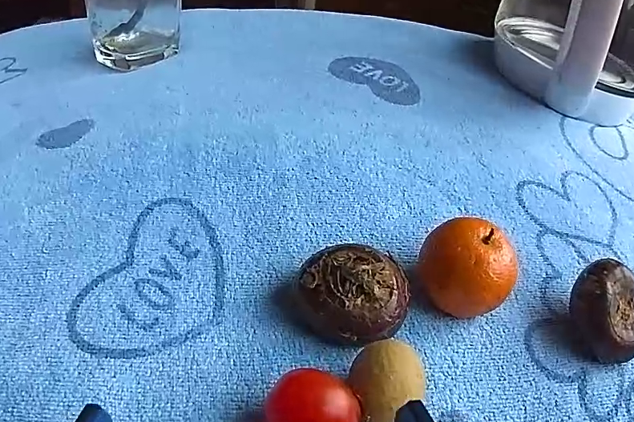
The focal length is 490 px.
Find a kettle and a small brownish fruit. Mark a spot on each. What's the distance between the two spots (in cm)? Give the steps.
Kettle: pixel (580, 10), depth ≈ 23.4 cm
Small brownish fruit: pixel (353, 292), depth ≈ 16.3 cm
Gap in the image plane ≈ 25.6 cm
Depth gap = 23.4 - 16.3 = 7.1 cm
Distance = sqrt(gap in the image plane^2 + depth gap^2) = sqrt(25.6^2 + 7.1^2) = 26.6 cm
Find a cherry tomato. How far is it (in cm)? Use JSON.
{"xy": [313, 411], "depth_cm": 13.1}
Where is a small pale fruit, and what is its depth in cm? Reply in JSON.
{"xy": [385, 375], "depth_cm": 14.0}
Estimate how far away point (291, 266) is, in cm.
19.7
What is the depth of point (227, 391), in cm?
15.8
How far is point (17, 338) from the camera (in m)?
0.17
